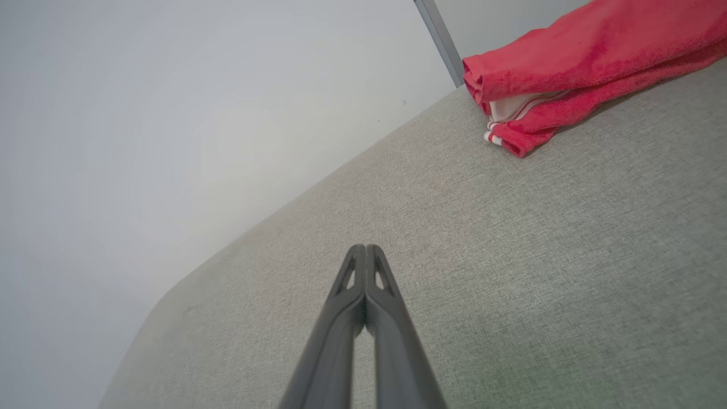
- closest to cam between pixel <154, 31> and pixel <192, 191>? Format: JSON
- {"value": "pixel <154, 31>"}
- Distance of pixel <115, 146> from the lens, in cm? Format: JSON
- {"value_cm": 53.7}
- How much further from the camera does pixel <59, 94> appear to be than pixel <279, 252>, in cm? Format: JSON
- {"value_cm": 11.3}
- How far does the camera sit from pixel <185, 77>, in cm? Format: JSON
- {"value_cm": 50.4}
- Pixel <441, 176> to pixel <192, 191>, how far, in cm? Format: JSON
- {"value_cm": 55.6}
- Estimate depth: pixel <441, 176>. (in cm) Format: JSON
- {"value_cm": 25.5}
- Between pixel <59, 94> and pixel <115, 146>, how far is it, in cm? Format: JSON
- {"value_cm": 11.7}
